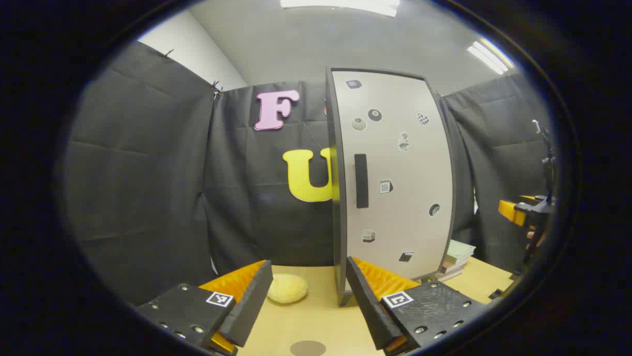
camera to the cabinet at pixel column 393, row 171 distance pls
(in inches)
17.1 in
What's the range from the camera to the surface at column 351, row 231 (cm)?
43.3 cm
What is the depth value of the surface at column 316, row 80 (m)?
1.080 m
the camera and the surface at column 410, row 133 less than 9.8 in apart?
no
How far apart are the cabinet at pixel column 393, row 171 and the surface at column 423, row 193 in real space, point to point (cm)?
12.9 cm
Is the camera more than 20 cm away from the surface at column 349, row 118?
yes
